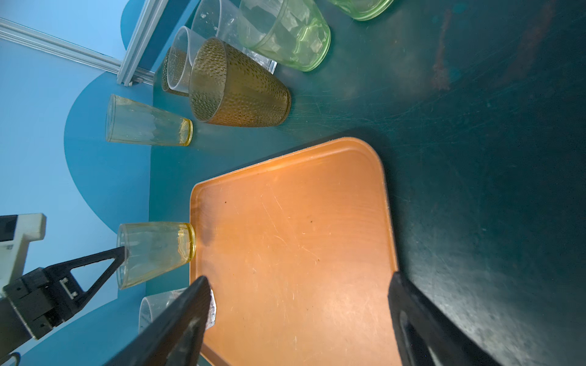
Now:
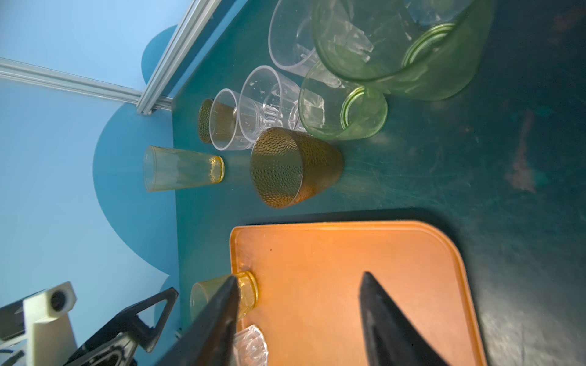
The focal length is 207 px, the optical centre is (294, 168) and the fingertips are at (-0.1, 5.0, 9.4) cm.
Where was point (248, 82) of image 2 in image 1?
[199, 13]
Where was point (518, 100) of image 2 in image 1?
[438, 2]
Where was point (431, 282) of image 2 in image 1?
[358, 202]
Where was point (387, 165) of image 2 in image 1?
[328, 93]
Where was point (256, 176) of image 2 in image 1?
[195, 99]
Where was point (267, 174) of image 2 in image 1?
[206, 99]
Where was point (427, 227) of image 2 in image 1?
[355, 142]
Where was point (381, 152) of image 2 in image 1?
[323, 81]
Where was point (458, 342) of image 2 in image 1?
[377, 257]
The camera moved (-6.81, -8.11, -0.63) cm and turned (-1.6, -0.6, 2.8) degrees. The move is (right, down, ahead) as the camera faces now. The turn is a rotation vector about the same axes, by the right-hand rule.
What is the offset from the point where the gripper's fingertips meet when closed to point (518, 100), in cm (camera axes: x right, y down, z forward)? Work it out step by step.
Match in image 1: (438, 2)
Lens distortion: small
Corrected for the turn = (438, 2) rotated by (1.6, 0.6, -2.8) degrees = (436, -16)
Shift in y = -16 - 100 = -116 px
Pixels from centre = -16 - 168 = -184 px
Depth = (focal length * move down - pixels from centre * move ahead) / shift = (207 * (-8.11) - (-184) * (-0.63)) / (-116) = (-1678.77 - 115.92) / (-116) = -1794.69 / (-116) = 15.5 cm
Right of the camera ~ 16.9 cm
Down from the camera ~ -4.7 cm
From the fingertips = (right, down, depth) - fingertips = (16.9, -4.7, 15.5) - (-0.1, 5.0, 9.4) = (17.0, -9.7, 6.1) cm
Between the fingers? no
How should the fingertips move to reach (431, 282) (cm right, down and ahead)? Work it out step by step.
Match in image 1: (358, 202)
Lens distortion: small
Corrected for the turn = (358, 202) rotated by (1.6, 0.6, -2.8) degrees = (362, 193)
Shift in y = 193 - 282 = -89 px
Pixels from centre = 193 - 168 = 25 px
Depth = (focal length * move down - pixels from centre * move ahead) / shift = (207 * (-8.11) - 25 * (-0.63)) / (-89) = (-1678.77 - (-15.75)) / (-89) = -1663.02 / (-89) = 18.7 cm
Right of the camera ~ 12.4 cm
Down from the camera ~ 9.7 cm
From the fingertips = (right, down, depth) - fingertips = (12.4, 9.7, 18.7) - (-0.1, 5.0, 9.4) = (12.5, 4.7, 9.3) cm
Between the fingers? no
